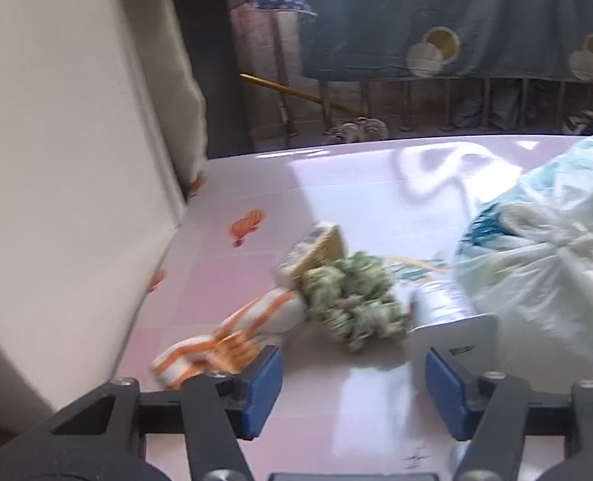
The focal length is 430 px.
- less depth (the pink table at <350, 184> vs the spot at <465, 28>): the pink table at <350, 184>
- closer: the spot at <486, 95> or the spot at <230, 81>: the spot at <230, 81>
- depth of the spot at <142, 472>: 0.06 m
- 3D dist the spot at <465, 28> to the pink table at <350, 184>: 1.06 m
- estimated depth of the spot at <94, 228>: 0.37 m
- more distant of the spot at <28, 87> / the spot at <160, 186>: the spot at <160, 186>
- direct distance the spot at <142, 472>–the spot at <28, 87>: 0.33 m
